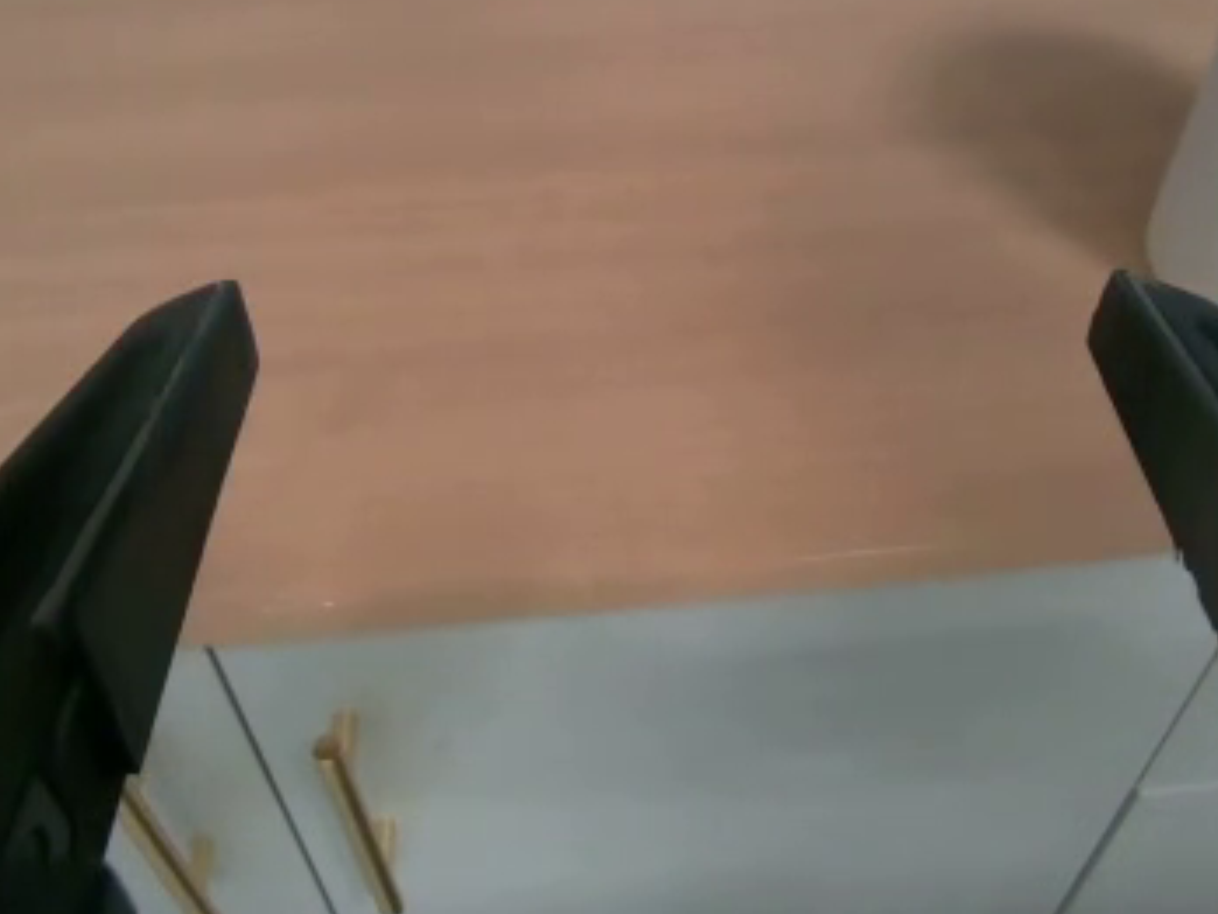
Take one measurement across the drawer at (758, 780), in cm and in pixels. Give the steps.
Physical size ≈ 40.3 cm
Opposite edges: (298, 826), (1155, 742)
Size in the image = √((1155 − 298)² + (826 − 742)²) = 861 px
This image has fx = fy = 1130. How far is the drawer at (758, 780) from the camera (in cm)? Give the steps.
Depth = focal length × physical size / size in the image = 1130 × 40.3 / 861 = 52.9 cm
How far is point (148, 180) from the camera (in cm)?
55.3
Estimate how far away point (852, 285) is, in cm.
48.5
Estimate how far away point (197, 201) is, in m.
0.539
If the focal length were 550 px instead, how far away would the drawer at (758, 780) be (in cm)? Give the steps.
Depth = focal length × physical size / size in the image = 550 × 40.3 / 861 = 25.7 cm
